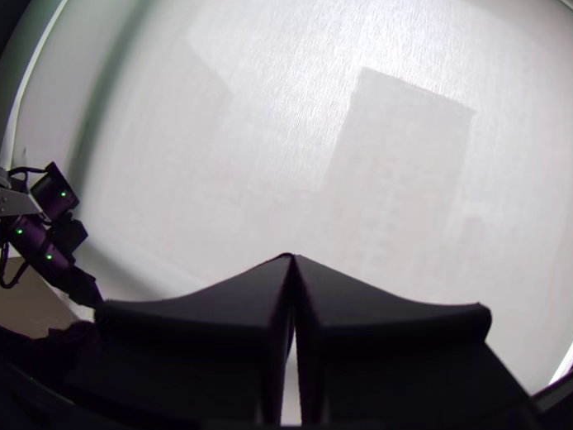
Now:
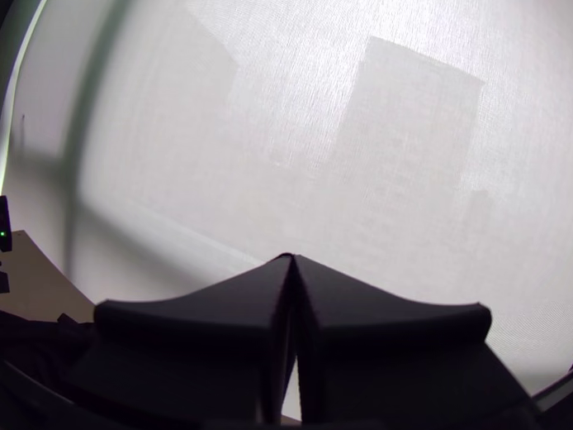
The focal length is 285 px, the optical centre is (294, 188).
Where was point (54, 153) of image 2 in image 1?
hidden
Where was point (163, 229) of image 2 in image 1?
[153, 267]
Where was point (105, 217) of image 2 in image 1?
[101, 252]
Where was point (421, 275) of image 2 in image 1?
hidden
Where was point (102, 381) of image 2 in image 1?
on the gripper
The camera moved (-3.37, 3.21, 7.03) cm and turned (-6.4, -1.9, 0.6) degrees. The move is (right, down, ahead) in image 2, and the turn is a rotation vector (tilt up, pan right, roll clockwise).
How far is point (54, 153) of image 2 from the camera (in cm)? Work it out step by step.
Same point in image 1: hidden, so can't triangulate
Depth by eye: about 53.7 cm
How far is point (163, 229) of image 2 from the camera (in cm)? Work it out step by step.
Same point in image 1: (153, 267)
Lens distortion: too large to triangulate
Depth by eye: about 48.5 cm
